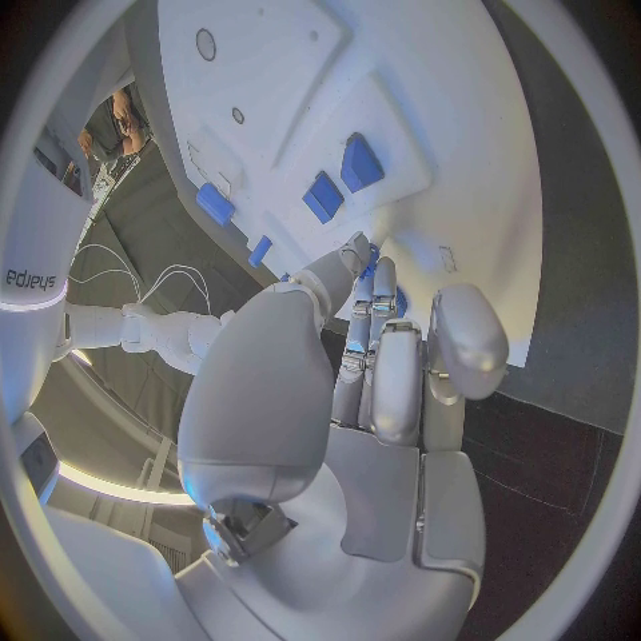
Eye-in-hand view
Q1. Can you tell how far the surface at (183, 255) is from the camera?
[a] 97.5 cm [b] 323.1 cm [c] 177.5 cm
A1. a

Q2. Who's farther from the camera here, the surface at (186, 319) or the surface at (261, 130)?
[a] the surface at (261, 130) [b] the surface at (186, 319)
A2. b

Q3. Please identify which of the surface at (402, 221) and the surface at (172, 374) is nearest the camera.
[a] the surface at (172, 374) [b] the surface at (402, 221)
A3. b

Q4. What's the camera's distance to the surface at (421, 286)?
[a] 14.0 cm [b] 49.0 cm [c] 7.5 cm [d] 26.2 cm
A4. a

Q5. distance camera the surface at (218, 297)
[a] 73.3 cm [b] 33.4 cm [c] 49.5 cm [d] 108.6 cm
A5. d

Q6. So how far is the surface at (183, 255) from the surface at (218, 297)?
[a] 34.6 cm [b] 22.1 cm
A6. a

